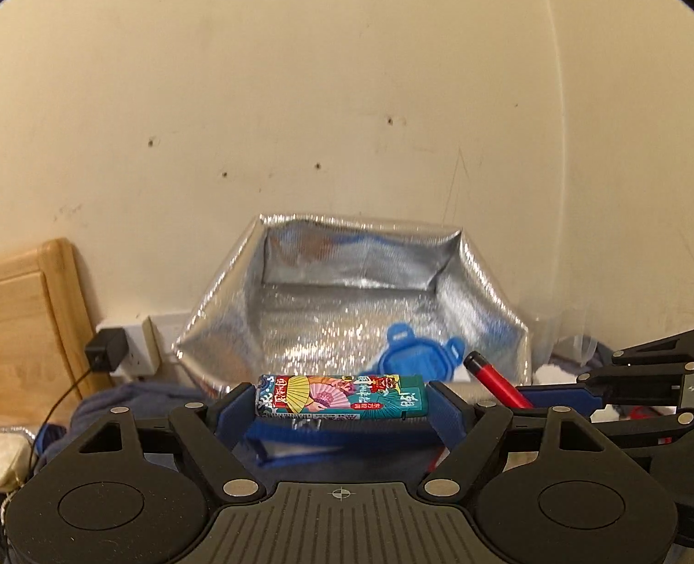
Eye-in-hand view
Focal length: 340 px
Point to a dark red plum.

I can't find the dark red plum in this picture.

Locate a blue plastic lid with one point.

413,357

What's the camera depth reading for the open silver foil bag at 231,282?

about 317 mm

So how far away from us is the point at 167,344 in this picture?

about 458 mm

